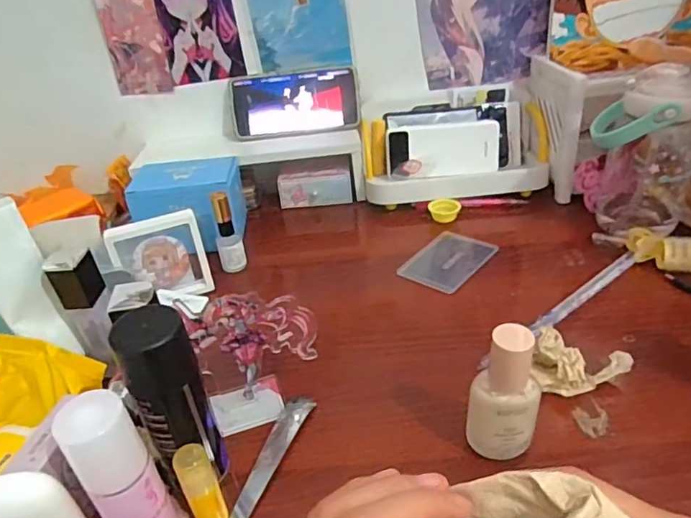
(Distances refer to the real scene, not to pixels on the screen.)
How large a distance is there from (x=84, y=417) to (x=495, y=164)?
0.585 meters

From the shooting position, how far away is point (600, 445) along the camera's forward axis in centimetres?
38.6

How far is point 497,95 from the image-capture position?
74.0 cm

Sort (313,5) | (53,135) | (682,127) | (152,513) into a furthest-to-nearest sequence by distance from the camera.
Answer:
(53,135), (313,5), (682,127), (152,513)

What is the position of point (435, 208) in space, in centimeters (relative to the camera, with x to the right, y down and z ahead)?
(10.8, -6.0, 65.7)

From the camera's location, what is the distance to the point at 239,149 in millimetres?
739

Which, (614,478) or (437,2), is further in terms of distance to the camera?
(437,2)

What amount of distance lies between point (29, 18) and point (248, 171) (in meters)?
0.353

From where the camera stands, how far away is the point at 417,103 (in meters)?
0.745

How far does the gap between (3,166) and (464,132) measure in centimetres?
64.5

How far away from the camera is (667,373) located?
43.5 cm

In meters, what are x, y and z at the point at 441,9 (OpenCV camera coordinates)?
(0.121, -0.314, 0.694)

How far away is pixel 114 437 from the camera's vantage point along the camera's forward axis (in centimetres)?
28.9

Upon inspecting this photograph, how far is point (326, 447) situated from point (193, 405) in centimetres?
11.2

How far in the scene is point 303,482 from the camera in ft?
1.244

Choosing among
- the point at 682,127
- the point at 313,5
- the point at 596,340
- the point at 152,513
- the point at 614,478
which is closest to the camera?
the point at 152,513

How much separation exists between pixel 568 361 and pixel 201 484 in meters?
0.284

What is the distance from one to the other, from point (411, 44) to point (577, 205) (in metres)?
0.292

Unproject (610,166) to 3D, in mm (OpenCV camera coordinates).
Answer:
(293, -102, 608)

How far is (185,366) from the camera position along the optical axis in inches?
13.00

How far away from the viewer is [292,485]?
37.7 cm

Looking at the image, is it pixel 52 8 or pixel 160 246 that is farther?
pixel 52 8
